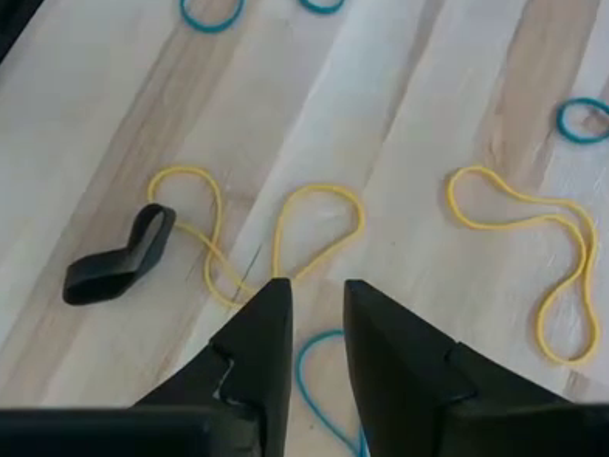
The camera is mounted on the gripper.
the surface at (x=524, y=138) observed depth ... 0.28m
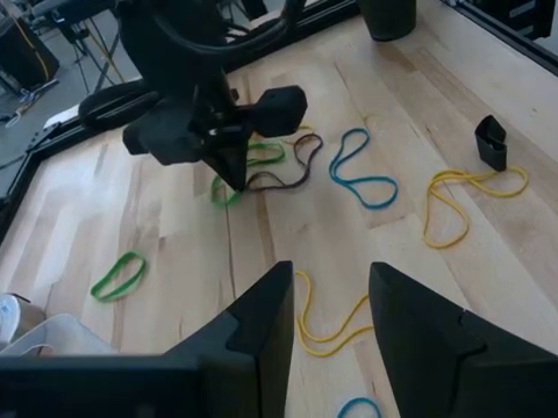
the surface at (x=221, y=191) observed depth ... 0.44m
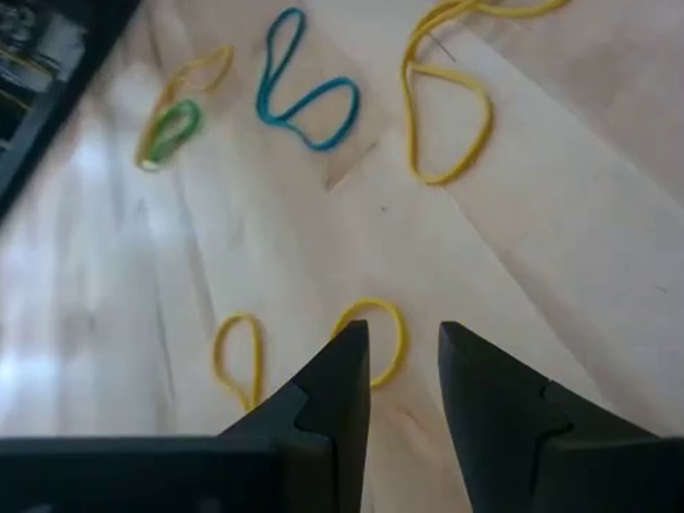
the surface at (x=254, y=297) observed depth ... 0.22m
